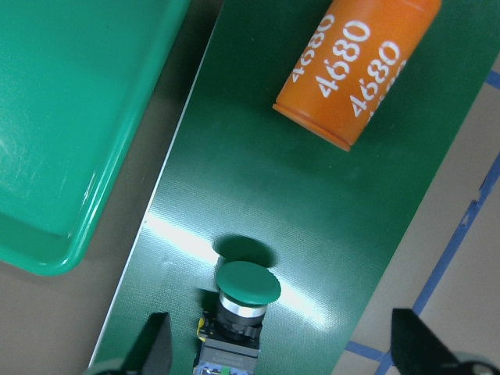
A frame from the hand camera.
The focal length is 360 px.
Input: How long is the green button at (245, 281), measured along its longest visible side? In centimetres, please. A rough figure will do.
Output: 4 centimetres.
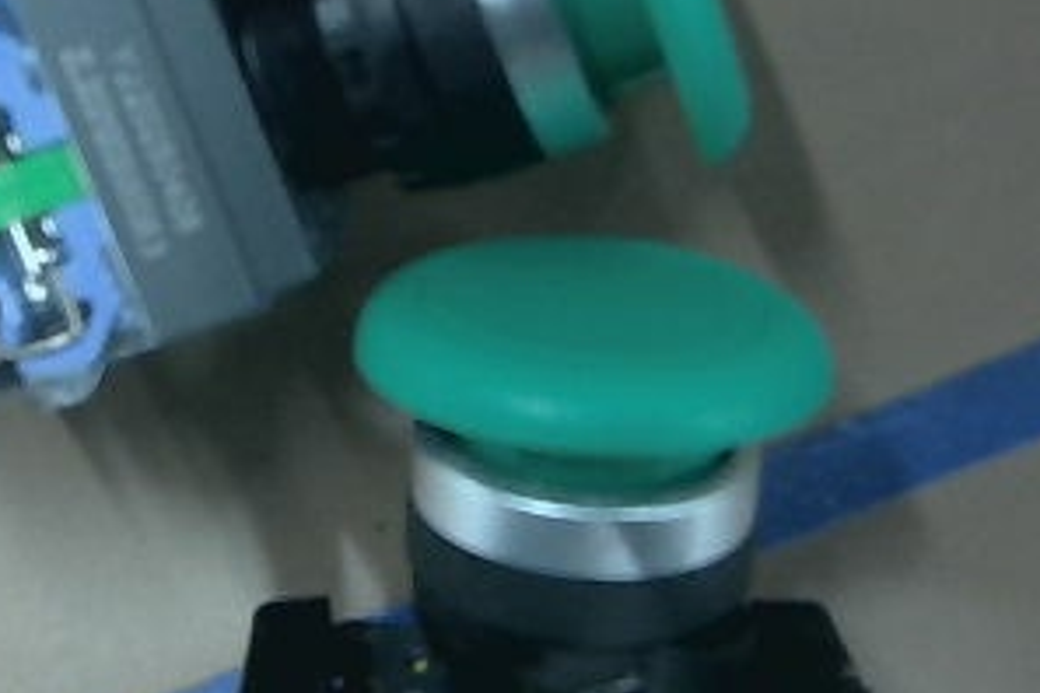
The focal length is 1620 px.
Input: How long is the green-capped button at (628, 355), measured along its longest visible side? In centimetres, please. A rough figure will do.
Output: 4 centimetres.
